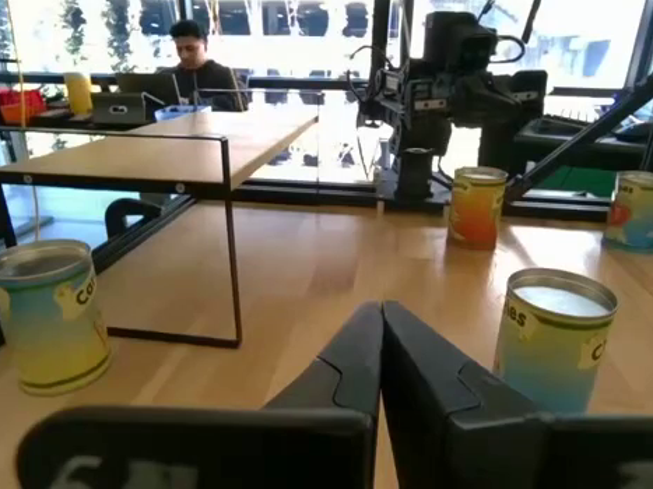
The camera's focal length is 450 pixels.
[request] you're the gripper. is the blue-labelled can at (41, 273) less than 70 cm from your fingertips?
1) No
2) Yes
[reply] 2) Yes
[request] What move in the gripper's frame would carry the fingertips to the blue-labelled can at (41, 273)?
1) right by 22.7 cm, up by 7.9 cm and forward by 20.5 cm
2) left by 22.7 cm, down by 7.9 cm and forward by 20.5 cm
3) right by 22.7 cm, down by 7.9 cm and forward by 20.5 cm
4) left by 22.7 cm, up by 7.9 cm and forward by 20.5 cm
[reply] 2) left by 22.7 cm, down by 7.9 cm and forward by 20.5 cm
